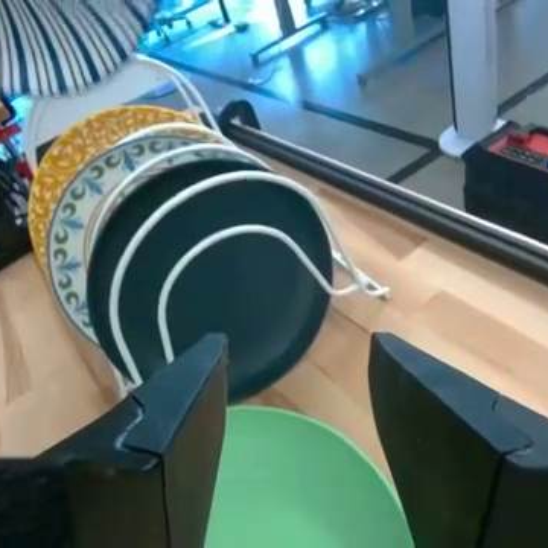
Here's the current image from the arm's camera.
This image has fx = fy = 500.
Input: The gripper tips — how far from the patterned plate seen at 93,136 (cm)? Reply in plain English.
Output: Right now, the patterned plate seen at 93,136 is 40.5 centimetres from the gripper tips.
